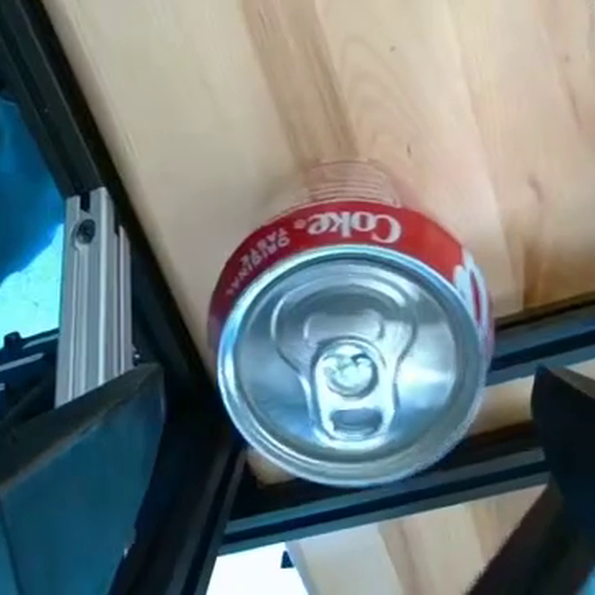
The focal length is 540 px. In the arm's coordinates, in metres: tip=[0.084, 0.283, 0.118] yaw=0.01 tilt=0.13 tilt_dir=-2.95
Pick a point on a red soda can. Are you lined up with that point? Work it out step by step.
Red soda can: pixel (351, 364)
Spot straight below the gripper: (363, 353)
Gap right in the picture ≈ -0.003 m
Gap up in the picture ≈ -0.003 m
Picture right, in the arm's axes = (cos(yaw), sin(yaw)) = (cos(0.01), sin(0.01)) = (1.000, 0.010)
Picture up, in the arm's axes = (-sin(yaw), cos(yaw)) = (-0.010, 1.000)
Move = gap right × picture right + gap up × picture up = -0.003 × (1.000, 0.010) + (-0.003) × (-0.010, 1.000) = (-0.003, -0.003) m
Target = tip + move = (0.084, 0.283) + (-0.003, -0.003) = (0.081, 0.280) m
Length of the move = √((-0.003)² + (-0.003)²) = 0.004 m
Lined up (within 0.02 m)? 0.004 < 0.02, so yes
